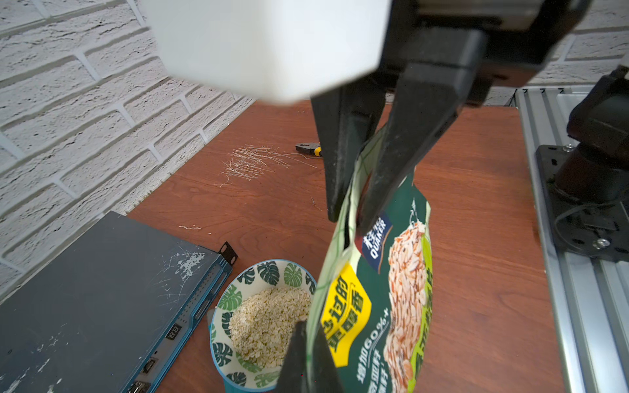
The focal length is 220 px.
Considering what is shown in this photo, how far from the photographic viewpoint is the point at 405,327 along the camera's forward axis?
151 millimetres

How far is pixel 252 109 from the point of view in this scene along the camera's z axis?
71.9 centimetres

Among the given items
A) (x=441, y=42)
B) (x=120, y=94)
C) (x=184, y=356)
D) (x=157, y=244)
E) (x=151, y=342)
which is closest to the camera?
(x=441, y=42)

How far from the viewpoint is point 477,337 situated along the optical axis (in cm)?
23.5

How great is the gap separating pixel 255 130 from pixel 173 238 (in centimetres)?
38.0

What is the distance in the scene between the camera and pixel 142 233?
36.5 centimetres

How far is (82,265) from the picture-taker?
1.131ft

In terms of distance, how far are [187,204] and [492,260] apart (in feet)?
1.740

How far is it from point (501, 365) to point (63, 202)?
2.310 ft

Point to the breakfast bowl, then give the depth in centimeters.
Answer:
[269, 271], 28.4 centimeters

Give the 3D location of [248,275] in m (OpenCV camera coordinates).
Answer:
(-0.077, 0.086, 0.279)

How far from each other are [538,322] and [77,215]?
0.742 metres

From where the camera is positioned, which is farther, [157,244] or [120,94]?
[120,94]

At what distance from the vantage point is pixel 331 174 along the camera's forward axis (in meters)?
0.118

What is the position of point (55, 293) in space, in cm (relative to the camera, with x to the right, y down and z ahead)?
(-37.0, 12.3, 31.9)

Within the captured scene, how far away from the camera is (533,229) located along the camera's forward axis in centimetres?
30.1

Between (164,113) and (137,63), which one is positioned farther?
(164,113)

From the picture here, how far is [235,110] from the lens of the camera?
0.706 metres
